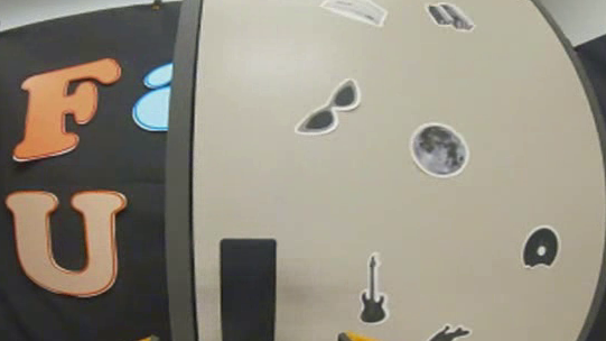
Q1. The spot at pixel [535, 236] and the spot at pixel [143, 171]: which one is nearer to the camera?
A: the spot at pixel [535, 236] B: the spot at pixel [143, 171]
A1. A

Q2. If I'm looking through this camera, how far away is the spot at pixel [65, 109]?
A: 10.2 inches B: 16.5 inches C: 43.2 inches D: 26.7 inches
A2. D

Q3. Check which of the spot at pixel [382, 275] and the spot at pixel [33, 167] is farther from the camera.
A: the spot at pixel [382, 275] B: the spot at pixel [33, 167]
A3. B

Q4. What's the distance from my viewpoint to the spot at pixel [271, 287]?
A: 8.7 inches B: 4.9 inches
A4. A

